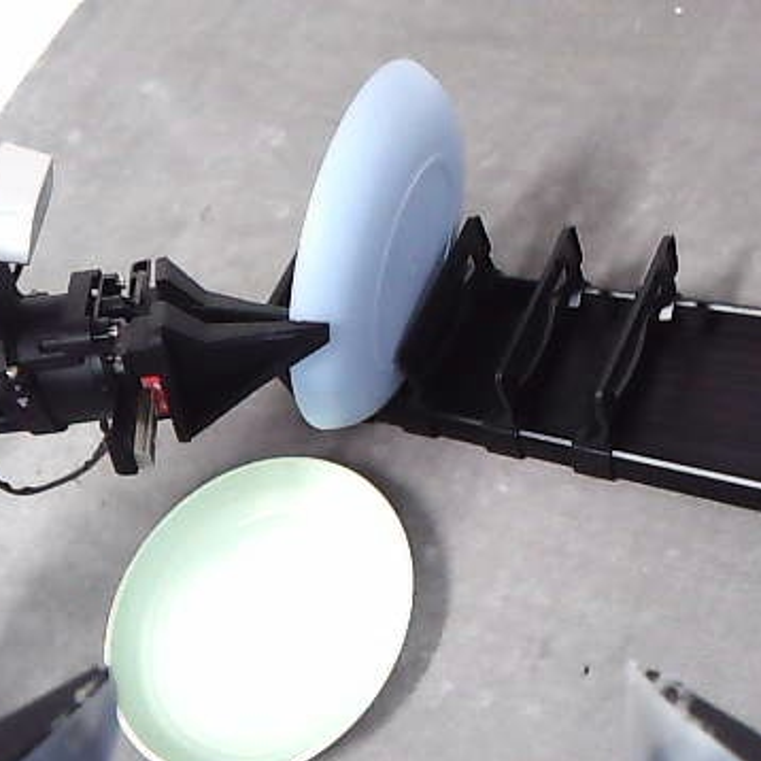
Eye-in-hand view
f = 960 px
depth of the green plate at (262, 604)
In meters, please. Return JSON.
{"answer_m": 0.580}
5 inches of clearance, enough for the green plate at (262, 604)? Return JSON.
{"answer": false}
